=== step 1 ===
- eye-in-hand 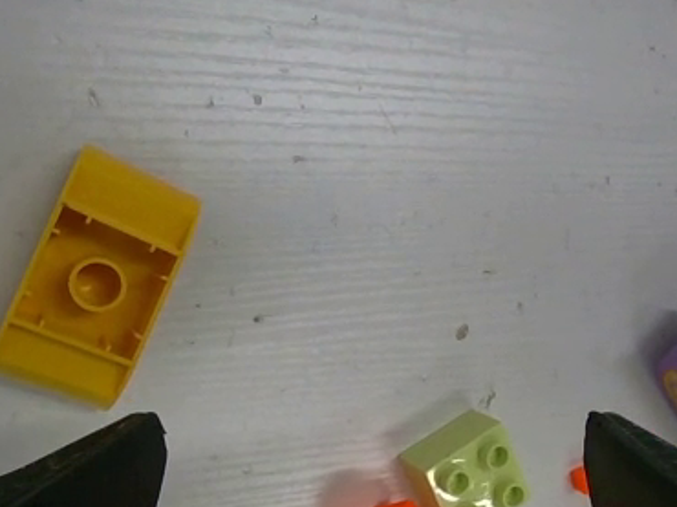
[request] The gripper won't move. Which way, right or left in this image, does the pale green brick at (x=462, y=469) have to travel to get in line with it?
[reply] Left
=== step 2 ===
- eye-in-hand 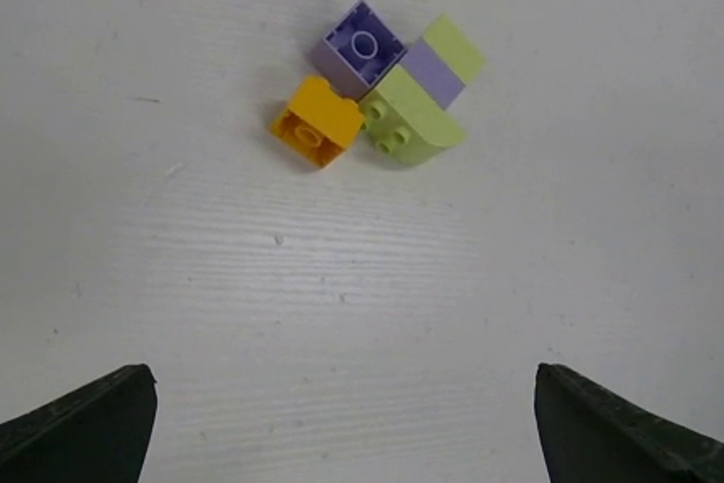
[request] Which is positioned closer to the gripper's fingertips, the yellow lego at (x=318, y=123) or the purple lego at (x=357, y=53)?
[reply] The yellow lego
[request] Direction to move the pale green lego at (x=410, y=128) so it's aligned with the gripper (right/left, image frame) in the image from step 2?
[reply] Left
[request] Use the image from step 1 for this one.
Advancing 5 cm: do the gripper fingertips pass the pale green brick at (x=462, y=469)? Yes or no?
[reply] Yes
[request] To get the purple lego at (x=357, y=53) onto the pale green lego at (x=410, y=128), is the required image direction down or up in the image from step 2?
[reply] Down
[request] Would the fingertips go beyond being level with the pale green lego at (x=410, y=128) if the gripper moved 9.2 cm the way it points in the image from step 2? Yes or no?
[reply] No
